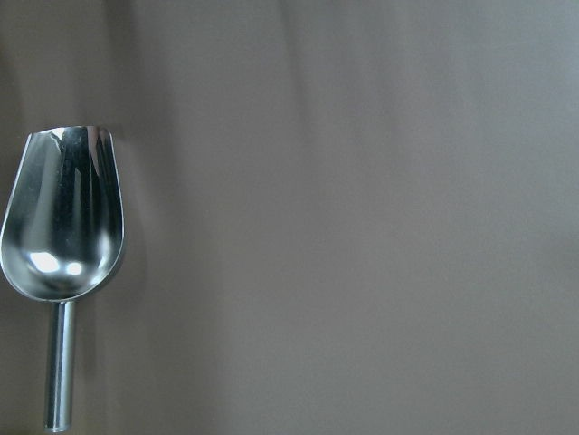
### Point [422, 300] from the metal scoop at [62, 227], distance?
A: 8.0 in
B: 12.1 in
C: 18.1 in
D: 27.1 in
B

### Not the pixel distance, the real one: how far is point [548, 216] from point [111, 53]?
A: 27.6 in
B: 16.0 in
B

### the depth at point [262, 345]?
A: 3.9 in
B: 14.3 in
C: 27.1 in
D: 7.5 in
B

### From point [529, 276], how far is point [557, 202]?
A: 6.5 in
B: 4.2 in
C: 2.7 in
C

### What's the depth of the metal scoop at [62, 227] in this frame?
A: 13.3 in
B: 20.3 in
A

### What's the camera's distance to point [111, 53]?
A: 7.4 in
B: 14.4 in
B

### Please estimate how far point [262, 345] lies from point [158, 313].
A: 2.3 in
B: 3.7 in
C: 9.4 in
D: 5.9 in
B

